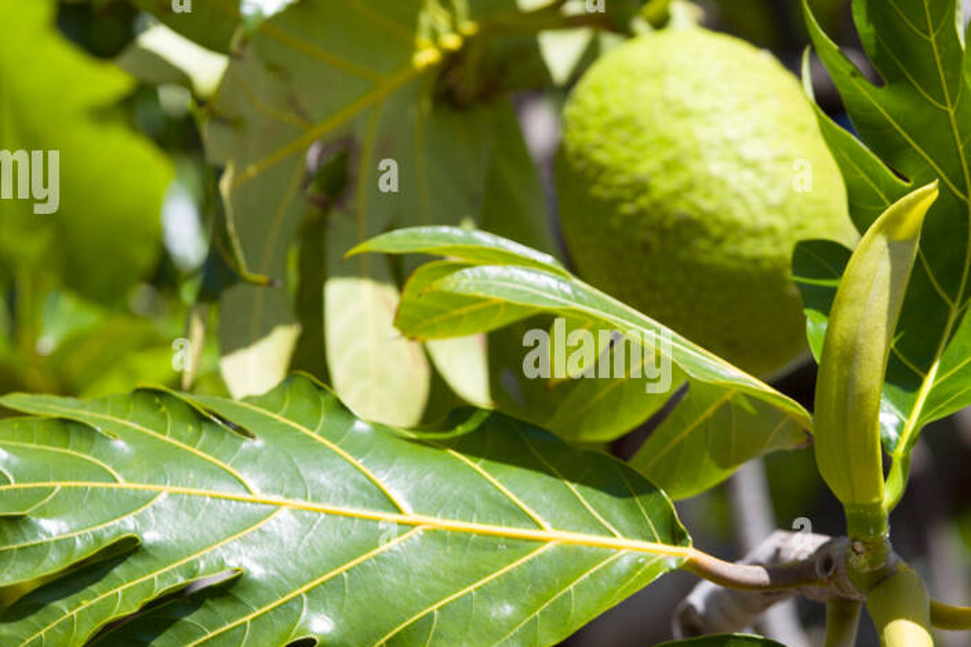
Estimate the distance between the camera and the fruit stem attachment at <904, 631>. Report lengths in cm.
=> 97.2 cm.
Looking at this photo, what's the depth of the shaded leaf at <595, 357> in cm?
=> 111.1 cm.
